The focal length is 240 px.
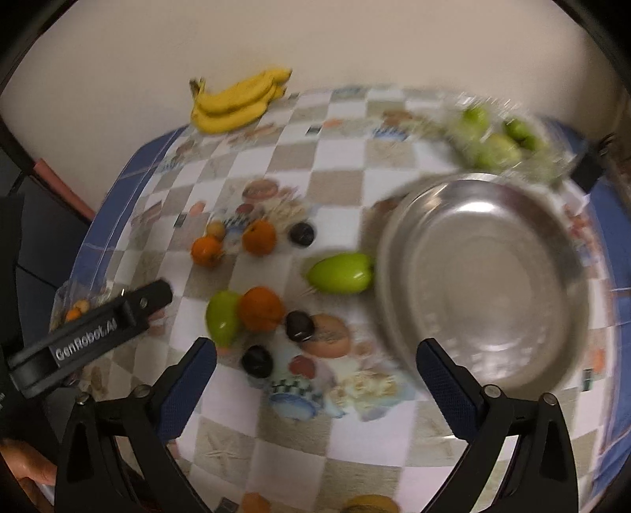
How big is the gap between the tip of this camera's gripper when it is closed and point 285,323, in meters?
0.08

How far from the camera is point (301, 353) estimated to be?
0.21m

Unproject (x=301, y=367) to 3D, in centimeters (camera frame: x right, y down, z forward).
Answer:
(-1.1, 8.5, 20.2)

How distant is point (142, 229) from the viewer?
1.144 ft

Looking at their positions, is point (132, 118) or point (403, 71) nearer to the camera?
point (403, 71)

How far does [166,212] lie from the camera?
343 mm

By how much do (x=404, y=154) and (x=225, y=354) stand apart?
315 mm

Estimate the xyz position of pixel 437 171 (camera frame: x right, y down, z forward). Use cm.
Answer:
(14.9, -12.1, 25.0)

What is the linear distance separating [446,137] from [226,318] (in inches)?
14.15

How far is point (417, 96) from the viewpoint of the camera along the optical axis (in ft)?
1.04

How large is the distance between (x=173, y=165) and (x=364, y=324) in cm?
47.7

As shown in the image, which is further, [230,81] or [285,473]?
[230,81]

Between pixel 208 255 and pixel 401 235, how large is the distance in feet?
0.65

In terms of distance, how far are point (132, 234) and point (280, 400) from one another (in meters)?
0.39

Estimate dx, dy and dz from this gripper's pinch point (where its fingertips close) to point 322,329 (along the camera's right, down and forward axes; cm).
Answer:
(0.6, 1.5, 8.4)

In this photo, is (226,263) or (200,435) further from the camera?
(226,263)

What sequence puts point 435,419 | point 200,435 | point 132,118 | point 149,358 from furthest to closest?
point 132,118 → point 149,358 → point 200,435 → point 435,419

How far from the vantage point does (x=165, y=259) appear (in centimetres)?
29.9

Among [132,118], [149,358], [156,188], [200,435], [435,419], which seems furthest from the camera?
[132,118]

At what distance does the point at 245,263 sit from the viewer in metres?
0.26

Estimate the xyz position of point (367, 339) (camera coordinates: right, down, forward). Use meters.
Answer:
(0.046, 0.059, 0.200)

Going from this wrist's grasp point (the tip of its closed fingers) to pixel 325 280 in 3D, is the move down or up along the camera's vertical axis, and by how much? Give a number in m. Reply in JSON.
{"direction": "up", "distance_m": 0.029}

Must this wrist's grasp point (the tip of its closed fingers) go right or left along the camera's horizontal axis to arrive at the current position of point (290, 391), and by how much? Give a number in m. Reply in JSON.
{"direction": "left", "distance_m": 0.022}

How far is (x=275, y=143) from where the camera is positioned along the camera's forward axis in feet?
1.11

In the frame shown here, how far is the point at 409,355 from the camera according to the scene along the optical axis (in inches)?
6.17

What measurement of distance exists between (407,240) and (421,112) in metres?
0.26

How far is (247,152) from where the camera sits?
0.35 m
